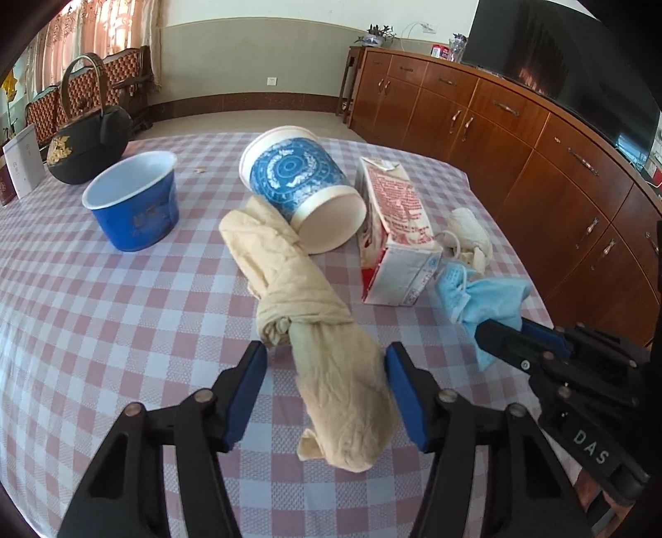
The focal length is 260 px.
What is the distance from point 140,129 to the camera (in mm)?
1437

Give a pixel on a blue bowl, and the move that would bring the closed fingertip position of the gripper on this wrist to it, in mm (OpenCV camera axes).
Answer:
[133, 203], offset (-125, -86, -5)

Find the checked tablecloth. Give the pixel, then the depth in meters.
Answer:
(124,315), 0.122 meters

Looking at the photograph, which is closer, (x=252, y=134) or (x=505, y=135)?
(x=252, y=134)

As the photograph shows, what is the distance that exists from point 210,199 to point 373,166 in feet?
0.470

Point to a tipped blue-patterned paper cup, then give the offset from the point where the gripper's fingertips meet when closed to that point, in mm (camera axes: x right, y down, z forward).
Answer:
(298, 182), offset (-15, -94, 13)

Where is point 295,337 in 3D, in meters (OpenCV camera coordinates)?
(-0.011, 0.022, 0.100)

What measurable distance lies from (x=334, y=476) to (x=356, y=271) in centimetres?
12.7

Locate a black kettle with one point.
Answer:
[87,145]

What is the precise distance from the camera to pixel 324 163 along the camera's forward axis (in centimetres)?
15.2

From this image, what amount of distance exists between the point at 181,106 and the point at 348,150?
2375mm

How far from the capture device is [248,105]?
6.166ft

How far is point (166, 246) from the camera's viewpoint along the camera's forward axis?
6.39 inches

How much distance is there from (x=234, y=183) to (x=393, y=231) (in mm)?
174

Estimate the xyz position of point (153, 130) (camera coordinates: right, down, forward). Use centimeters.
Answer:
(-143.5, -127.3, 148.4)

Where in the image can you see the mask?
[484, 298]

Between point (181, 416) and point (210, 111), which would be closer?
point (181, 416)

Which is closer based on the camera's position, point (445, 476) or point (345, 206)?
point (445, 476)

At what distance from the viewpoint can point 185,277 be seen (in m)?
0.148

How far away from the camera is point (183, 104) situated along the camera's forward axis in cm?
163.5

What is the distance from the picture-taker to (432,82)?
0.908 metres

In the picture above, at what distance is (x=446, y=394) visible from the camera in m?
0.074
